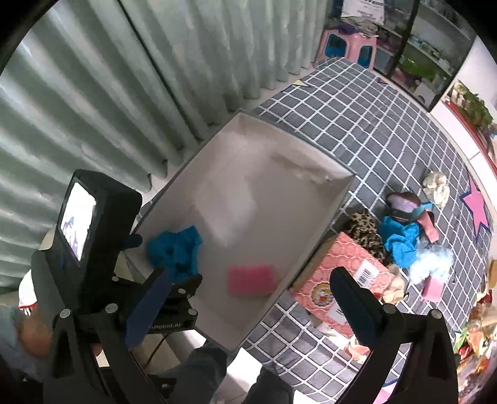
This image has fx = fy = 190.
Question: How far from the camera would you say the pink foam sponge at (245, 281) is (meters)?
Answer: 0.285 meters

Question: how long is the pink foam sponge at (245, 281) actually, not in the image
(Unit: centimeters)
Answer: 7.5 centimeters

